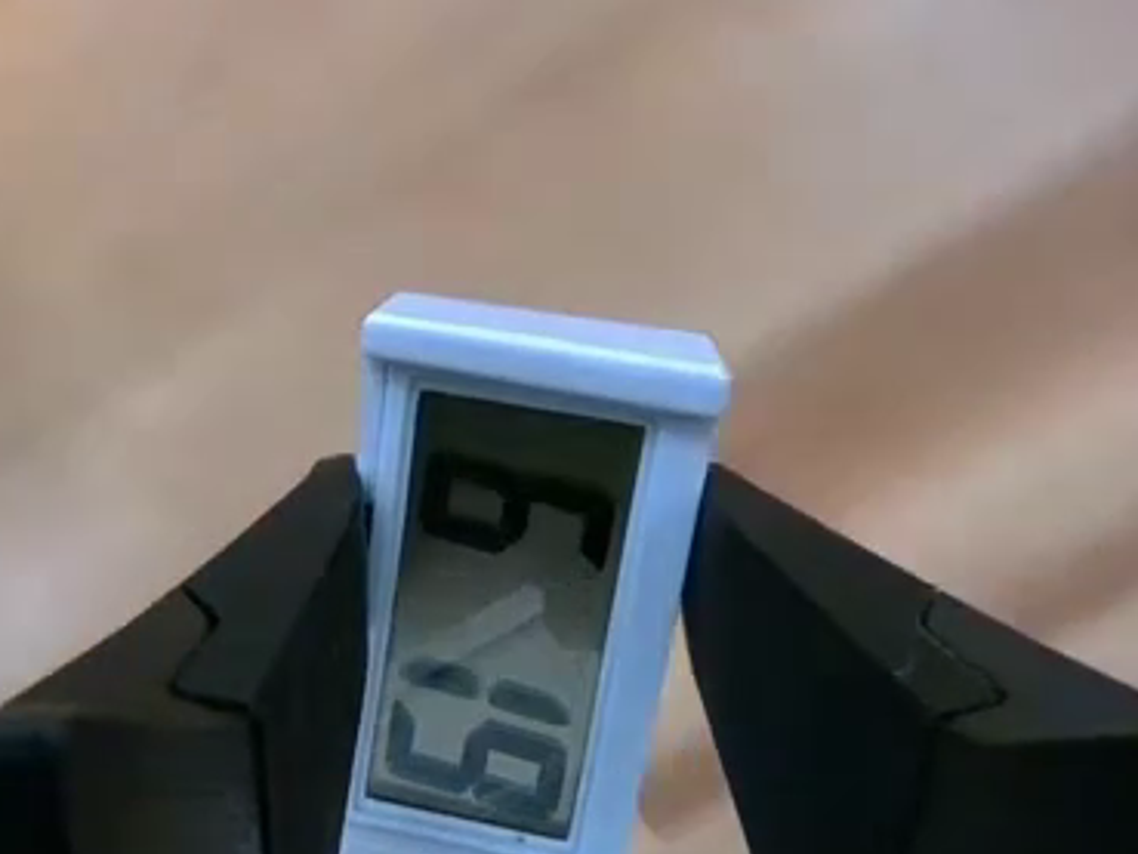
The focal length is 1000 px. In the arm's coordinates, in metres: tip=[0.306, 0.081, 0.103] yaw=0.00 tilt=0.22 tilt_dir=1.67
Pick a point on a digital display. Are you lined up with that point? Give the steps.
Digital display: at (522, 470)
Spot straight below the gripper: (522, 525)
Gap right in the image: about -0.001 m
Gap up in the image: about 0.010 m
Image right, in the arm's axes = (cos(yaw), sin(yaw)) = (cos(0.00), sin(0.00)) = (1.000, 0.000)
Image up, in the arm's axes = (-sin(yaw), cos(yaw)) = (0.000, 1.000)
Move = gap right * image right + gap up * image up = -0.001 * (1.000, 0.000) + 0.010 * (0.000, 1.000) = (-0.001, 0.010) m
Target = tip + move = (0.306, 0.081) + (-0.001, 0.010) = (0.305, 0.091) m
Length of the move = sqrt((-0.001)^2 + 0.010^2) = 0.010 m
Lined up (within 0.02 m)? 0.010 < 0.02, so yes
